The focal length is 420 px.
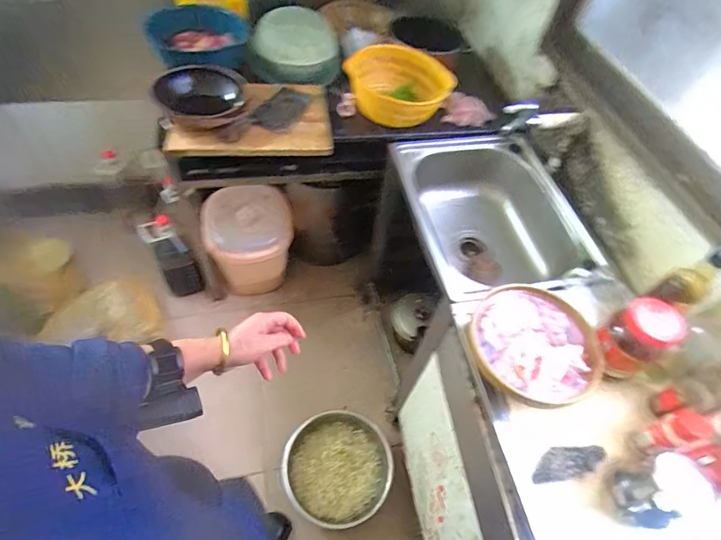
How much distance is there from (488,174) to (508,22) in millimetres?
574

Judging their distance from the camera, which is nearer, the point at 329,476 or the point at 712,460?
the point at 712,460

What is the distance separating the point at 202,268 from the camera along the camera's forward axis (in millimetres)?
1515

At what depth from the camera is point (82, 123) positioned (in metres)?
1.420

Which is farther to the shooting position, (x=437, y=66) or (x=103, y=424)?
(x=437, y=66)

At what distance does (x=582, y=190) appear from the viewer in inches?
41.88

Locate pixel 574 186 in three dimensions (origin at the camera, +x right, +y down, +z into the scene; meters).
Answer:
(0.556, -0.218, 1.084)

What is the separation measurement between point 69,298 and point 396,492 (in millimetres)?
1303

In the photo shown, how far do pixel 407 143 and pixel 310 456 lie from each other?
38.79 inches

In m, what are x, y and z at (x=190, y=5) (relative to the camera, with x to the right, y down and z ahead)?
(-0.445, -0.691, 1.091)

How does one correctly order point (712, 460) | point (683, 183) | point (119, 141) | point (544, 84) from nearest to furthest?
point (712, 460) → point (683, 183) → point (544, 84) → point (119, 141)

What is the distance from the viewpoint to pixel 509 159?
1182 mm

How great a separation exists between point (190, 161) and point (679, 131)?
1087 mm

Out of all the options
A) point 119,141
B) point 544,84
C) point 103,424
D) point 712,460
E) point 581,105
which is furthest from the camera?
point 119,141

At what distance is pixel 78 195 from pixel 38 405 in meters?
1.447

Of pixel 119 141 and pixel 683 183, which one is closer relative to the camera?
pixel 683 183

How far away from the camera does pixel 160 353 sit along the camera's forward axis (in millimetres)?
493

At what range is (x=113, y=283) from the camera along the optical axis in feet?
4.889

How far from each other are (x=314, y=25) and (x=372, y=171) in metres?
0.428

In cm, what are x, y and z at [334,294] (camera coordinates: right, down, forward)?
(-10.8, 10.0, 174.4)

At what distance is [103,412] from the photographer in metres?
0.459

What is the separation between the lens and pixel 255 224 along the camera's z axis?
4.755 feet

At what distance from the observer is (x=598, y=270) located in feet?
2.804
